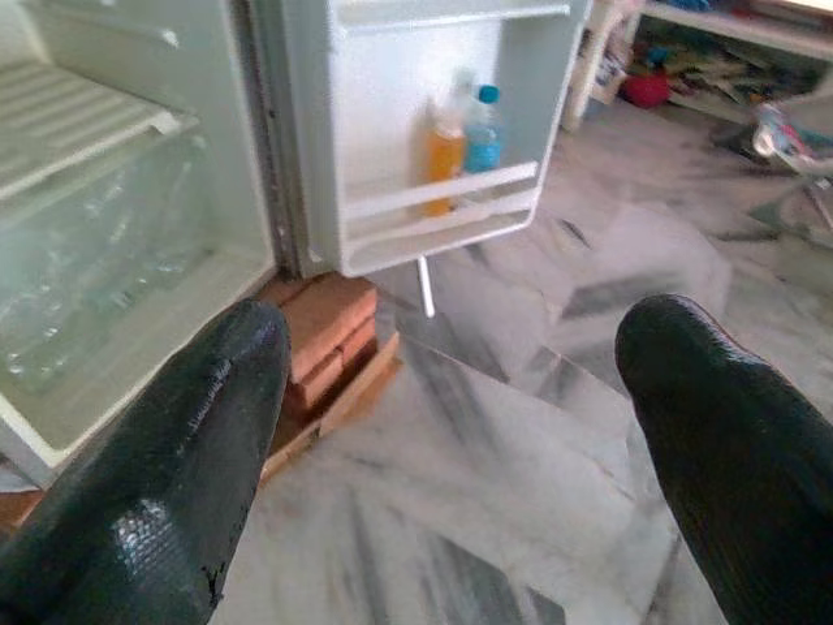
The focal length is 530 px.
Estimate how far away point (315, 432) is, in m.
0.843
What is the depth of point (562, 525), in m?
0.823
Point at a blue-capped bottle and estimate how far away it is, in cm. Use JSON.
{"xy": [484, 129], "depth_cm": 72.5}
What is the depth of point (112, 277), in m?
0.659
